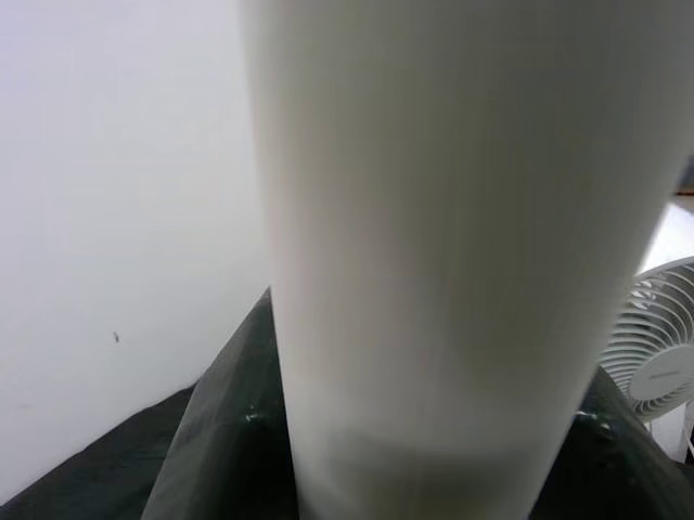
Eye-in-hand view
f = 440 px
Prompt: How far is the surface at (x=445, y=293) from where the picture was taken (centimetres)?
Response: Around 5.4 cm

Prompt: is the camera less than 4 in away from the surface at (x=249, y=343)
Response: Yes

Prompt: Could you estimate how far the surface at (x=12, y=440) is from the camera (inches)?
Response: Around 17.0 in

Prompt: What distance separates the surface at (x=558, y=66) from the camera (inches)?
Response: Around 1.7 in

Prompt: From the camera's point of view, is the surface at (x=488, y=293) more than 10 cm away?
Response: No

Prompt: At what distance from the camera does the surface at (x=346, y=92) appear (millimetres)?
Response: Around 45 mm

